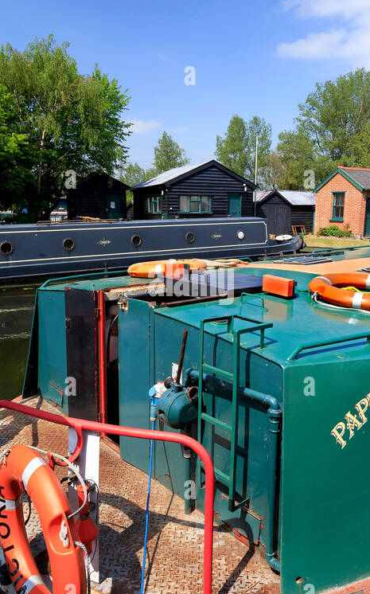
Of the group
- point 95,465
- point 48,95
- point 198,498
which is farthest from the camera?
point 48,95

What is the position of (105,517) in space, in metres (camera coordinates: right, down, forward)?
(-0.72, 1.99, 4.81)

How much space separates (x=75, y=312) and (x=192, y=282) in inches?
58.6

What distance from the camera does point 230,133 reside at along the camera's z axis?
2694 inches

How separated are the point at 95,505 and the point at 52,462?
211 centimetres

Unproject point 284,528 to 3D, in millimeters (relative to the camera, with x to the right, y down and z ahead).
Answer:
(673, 1566, 3586)

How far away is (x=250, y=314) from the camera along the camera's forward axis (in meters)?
5.25

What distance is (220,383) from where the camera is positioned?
4337 millimetres

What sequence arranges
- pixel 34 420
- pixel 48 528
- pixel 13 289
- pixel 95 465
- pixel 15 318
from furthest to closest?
pixel 13 289 → pixel 15 318 → pixel 34 420 → pixel 95 465 → pixel 48 528

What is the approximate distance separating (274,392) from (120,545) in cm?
189

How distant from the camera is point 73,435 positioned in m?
4.04

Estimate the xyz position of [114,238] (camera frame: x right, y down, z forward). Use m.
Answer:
(-2.84, -2.32, 21.88)

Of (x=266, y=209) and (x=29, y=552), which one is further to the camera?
(x=266, y=209)

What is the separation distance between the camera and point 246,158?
67.6 m

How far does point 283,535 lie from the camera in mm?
3589

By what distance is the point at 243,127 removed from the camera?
68440 millimetres

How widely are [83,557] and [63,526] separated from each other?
30 centimetres

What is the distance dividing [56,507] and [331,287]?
3.53 m

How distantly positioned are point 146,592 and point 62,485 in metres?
0.97

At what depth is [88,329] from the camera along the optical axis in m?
6.32

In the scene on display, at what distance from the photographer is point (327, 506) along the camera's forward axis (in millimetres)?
3691

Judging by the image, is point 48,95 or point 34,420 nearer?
point 34,420

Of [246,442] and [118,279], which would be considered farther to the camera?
[118,279]
